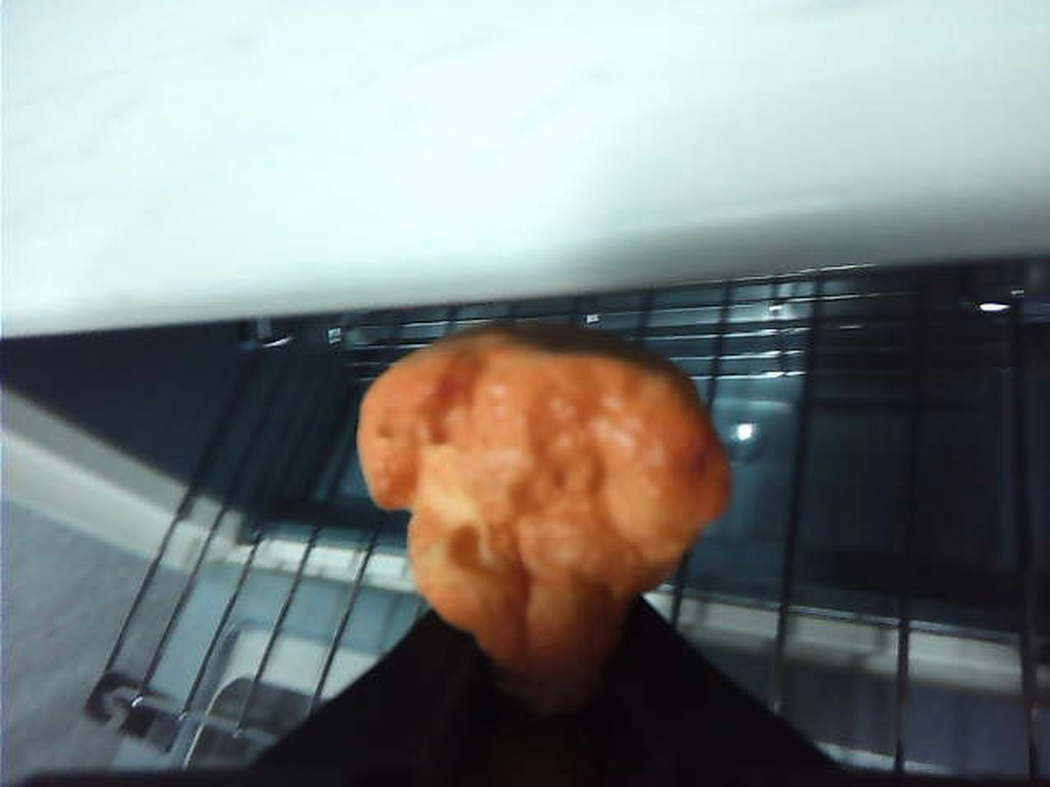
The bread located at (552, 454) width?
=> About 0.042 metres.
